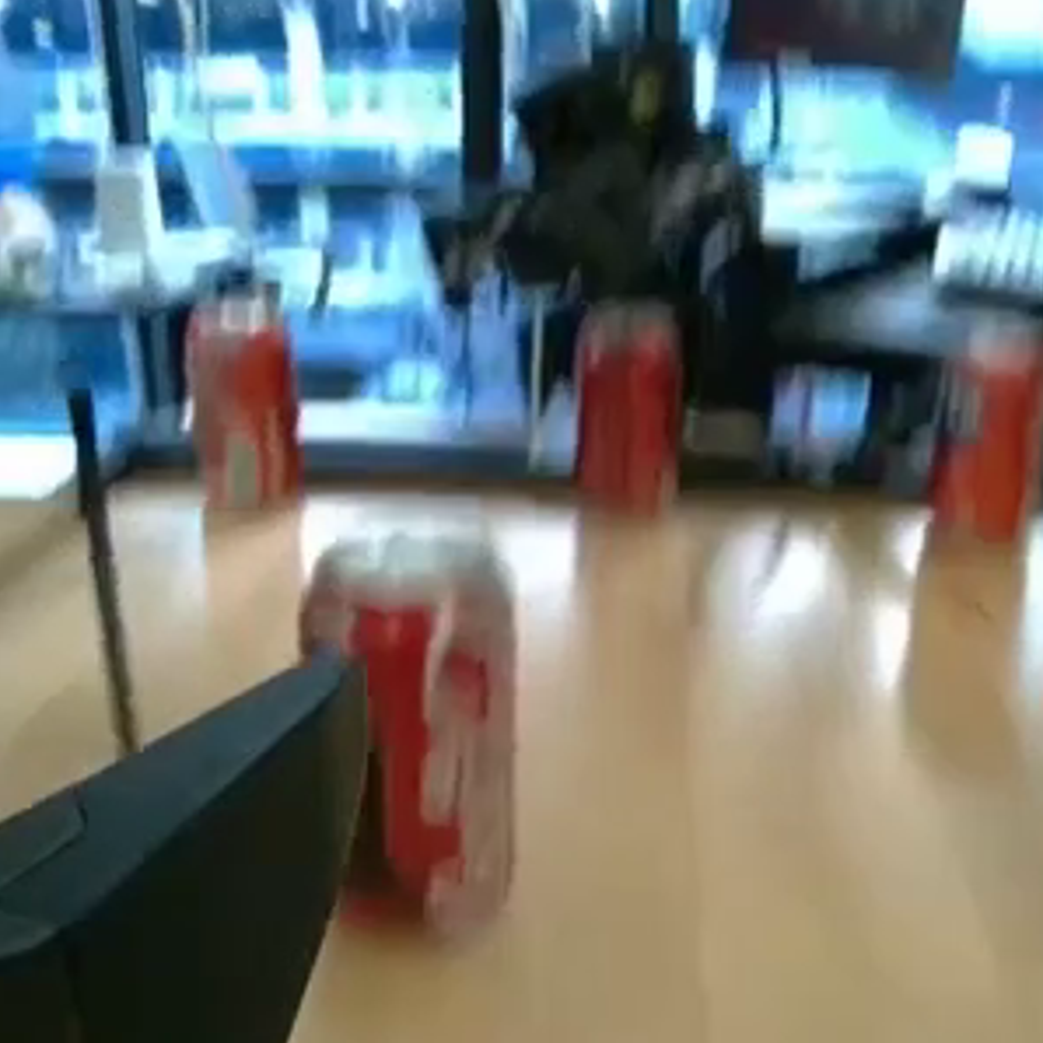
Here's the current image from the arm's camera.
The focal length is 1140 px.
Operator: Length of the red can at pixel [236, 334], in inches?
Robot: 5.3 inches
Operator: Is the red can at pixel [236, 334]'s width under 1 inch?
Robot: no
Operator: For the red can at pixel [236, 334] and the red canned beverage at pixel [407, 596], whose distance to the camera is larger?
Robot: the red can
